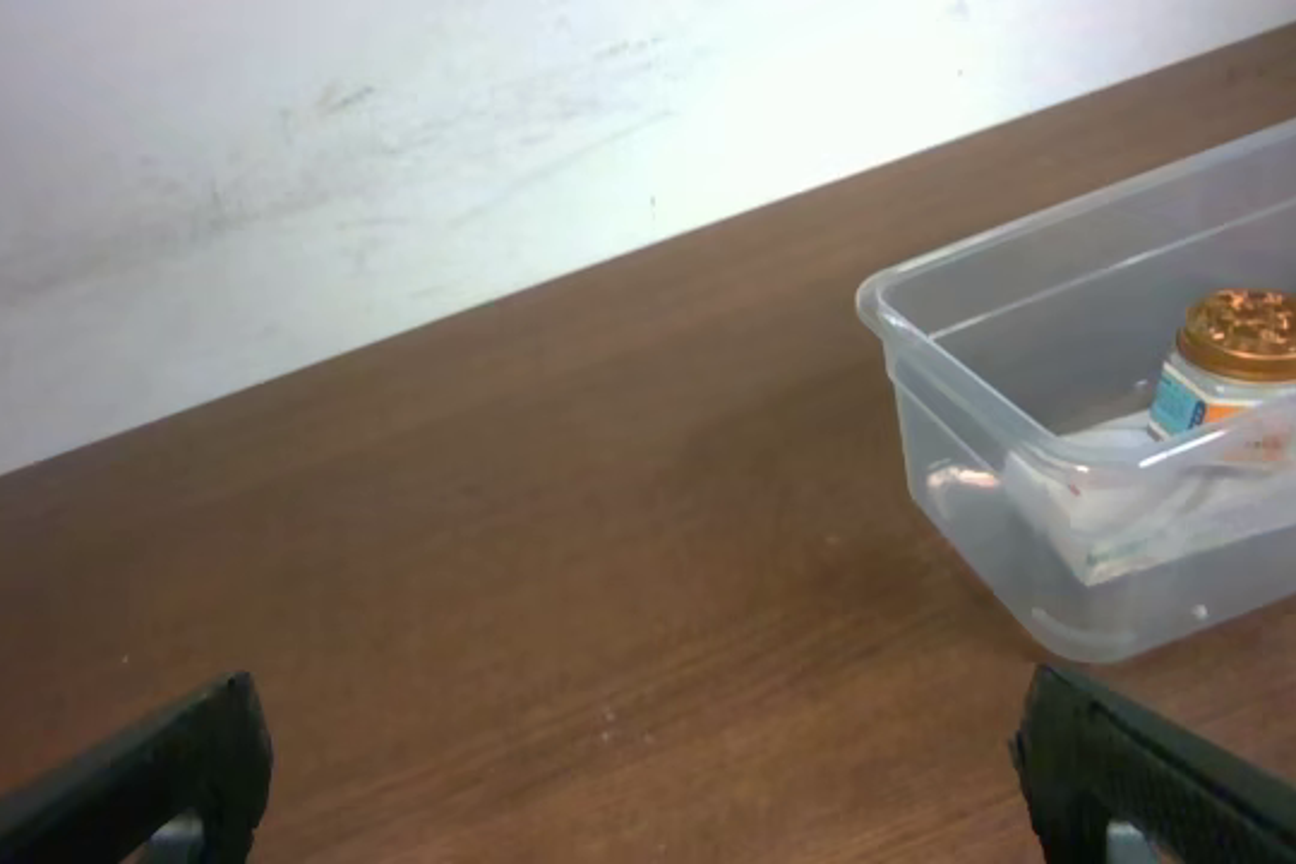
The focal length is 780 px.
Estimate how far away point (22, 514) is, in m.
0.527
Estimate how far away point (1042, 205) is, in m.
0.518
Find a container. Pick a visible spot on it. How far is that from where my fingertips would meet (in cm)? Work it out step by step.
Where the fingertips would meet: at (640, 710), depth ≈ 9.5 cm
Container: at (1023, 320), depth ≈ 31.4 cm
Ahead = object depth - fingertip depth = 31.4 - 9.5 = 21.9 cm
Right of the fingertips ≈ 15.2 cm
Down from the fingertips ≈ -8.0 cm
Distance = sqrt(ahead^2 + right^2 + down^2) = sqrt(21.9^2 + 15.2^2 + (-8.0)^2) = 27.8 cm
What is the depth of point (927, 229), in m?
0.532
